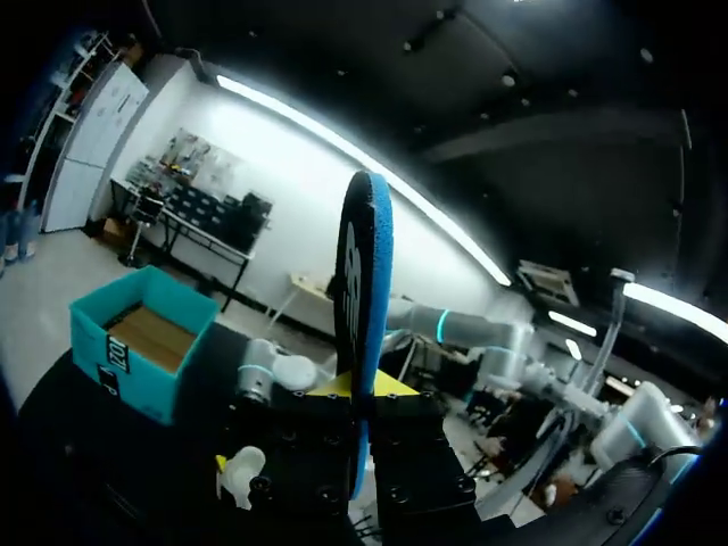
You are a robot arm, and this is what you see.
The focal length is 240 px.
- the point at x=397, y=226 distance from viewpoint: 353.3cm.
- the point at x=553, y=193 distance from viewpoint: 224.7cm.
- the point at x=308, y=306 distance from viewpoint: 335.2cm.
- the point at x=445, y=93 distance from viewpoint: 187.4cm.
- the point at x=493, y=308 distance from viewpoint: 472.1cm.
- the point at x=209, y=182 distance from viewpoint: 216.4cm.
